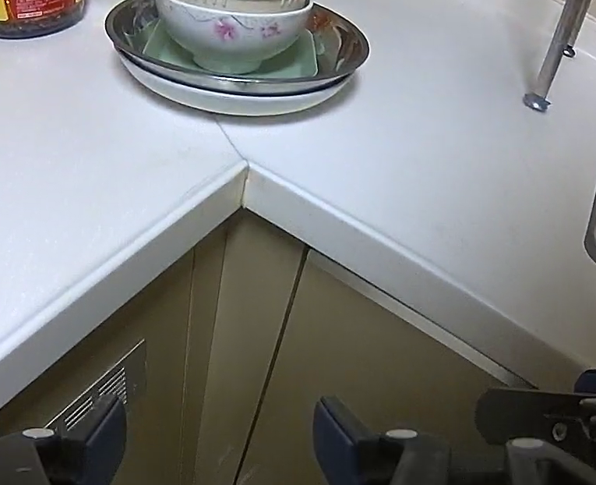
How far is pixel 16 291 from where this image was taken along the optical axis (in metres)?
0.29

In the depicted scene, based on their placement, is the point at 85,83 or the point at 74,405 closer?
the point at 74,405

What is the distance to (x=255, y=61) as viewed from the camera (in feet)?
1.41

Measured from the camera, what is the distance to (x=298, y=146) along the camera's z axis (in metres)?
0.42

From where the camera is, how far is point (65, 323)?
297mm

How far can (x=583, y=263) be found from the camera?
0.40 m

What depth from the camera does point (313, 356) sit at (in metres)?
0.51

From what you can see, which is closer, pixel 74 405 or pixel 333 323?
pixel 74 405

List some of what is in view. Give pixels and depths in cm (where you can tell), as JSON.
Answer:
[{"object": "pale green square plate", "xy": [296, 59]}, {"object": "white flowered bowl", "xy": [229, 30], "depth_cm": 39.2}, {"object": "steel plate", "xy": [343, 43], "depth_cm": 47.4}, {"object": "metal rack leg", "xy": [558, 36], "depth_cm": 52.1}]

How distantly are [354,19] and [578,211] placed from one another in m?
0.34

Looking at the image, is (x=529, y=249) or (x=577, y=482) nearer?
(x=577, y=482)

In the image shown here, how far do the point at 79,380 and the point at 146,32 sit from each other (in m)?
0.28

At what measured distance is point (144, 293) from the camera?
40.3 cm

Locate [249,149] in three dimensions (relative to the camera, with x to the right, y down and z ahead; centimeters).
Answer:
(-3.4, -6.6, 41.1)

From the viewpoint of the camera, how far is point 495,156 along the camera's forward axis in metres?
0.48

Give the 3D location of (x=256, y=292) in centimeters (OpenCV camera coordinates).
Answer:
(-3.6, 4.3, 50.7)

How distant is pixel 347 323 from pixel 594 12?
0.61 metres

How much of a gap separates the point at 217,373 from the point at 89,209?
325 millimetres
